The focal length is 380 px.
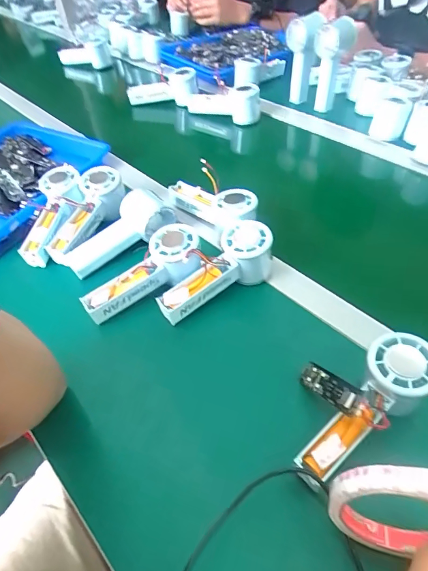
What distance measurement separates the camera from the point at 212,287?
43.2 cm

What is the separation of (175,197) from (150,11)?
1.05 m

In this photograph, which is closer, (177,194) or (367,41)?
(177,194)

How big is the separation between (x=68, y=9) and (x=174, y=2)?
32.4 cm

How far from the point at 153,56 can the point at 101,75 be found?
0.563 feet

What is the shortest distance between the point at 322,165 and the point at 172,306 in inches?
21.08

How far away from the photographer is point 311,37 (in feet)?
2.37

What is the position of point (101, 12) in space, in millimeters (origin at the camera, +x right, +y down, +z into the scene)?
(-347, -839, 1171)

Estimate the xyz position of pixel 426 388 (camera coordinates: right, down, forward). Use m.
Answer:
(0.170, 0.082, 0.305)

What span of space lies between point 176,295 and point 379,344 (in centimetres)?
21.0

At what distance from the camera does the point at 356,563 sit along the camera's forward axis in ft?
0.91

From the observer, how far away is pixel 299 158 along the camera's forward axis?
832 mm

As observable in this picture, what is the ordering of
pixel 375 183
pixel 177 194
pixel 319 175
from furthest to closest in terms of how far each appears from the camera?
pixel 319 175 → pixel 375 183 → pixel 177 194

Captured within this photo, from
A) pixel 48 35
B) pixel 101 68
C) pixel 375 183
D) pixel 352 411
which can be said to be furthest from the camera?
pixel 48 35

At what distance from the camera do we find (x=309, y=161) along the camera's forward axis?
81.5 cm

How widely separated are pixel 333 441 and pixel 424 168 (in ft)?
1.68

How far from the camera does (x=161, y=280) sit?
0.45 metres

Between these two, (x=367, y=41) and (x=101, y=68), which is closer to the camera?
(x=367, y=41)

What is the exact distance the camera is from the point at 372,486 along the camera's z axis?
234 mm

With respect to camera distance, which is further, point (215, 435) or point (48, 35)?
point (48, 35)

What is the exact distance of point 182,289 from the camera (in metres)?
0.42

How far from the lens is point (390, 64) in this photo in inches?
31.95

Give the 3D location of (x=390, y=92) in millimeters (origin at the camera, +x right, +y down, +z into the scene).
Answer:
(326, -356, 702)
